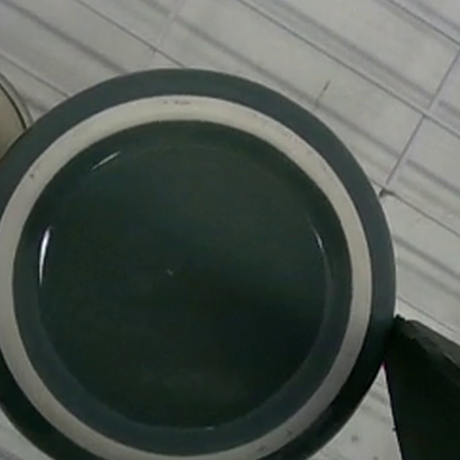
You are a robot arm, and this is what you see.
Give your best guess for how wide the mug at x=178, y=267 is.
Looks like 8.2cm.
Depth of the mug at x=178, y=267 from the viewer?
It's roughly 14.0cm from the lens.
